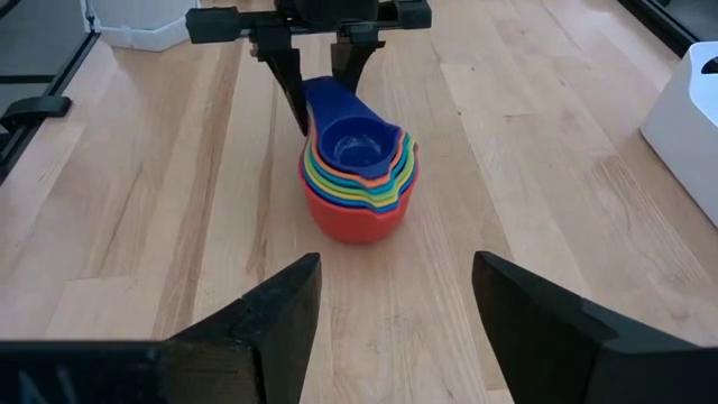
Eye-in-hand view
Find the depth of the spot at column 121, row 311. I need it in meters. approximately 0.246 meters
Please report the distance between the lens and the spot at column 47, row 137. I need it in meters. approximately 0.343 meters
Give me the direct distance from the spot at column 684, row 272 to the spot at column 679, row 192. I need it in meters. approximately 0.085 meters
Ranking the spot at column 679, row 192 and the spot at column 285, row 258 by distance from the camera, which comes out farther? the spot at column 679, row 192
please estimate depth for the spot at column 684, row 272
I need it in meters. approximately 0.269 meters
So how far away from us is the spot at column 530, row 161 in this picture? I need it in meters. approximately 0.335 meters
